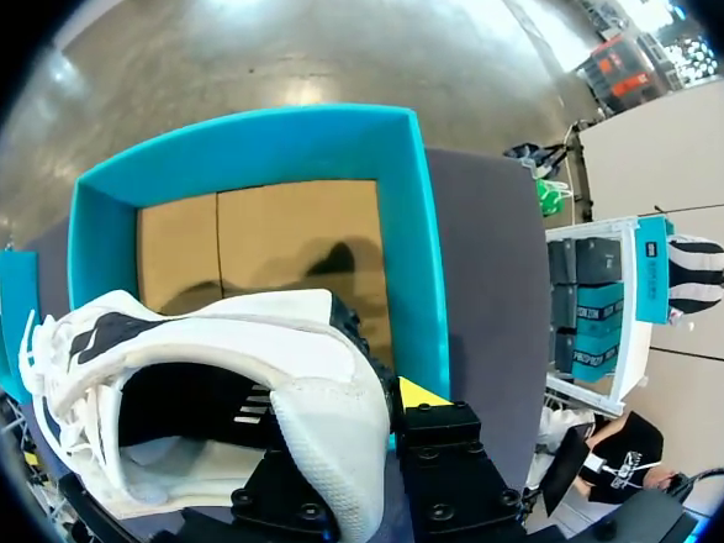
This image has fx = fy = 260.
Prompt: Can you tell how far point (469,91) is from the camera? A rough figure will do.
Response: About 51 inches from the camera.

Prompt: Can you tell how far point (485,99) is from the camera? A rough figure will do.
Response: About 52 inches from the camera.

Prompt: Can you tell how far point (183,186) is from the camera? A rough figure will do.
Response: About 10 inches from the camera.

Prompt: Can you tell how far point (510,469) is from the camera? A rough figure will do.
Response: About 15 inches from the camera.

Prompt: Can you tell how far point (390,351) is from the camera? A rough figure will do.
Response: About 13 inches from the camera.

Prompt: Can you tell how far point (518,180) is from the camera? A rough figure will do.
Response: About 15 inches from the camera.

